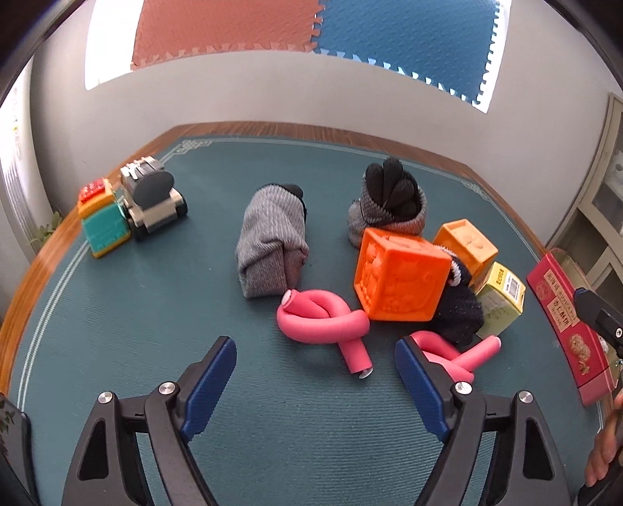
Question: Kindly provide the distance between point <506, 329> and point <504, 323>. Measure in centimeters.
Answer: roughly 6.1 centimeters

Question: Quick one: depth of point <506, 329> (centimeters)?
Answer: roughly 19.6 centimeters

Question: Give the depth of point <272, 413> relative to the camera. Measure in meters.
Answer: roughly 0.128 meters

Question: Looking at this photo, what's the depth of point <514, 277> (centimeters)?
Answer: roughly 16.9 centimeters

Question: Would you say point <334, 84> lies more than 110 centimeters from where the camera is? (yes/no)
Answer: no

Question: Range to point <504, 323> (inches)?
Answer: roughly 6.2 inches

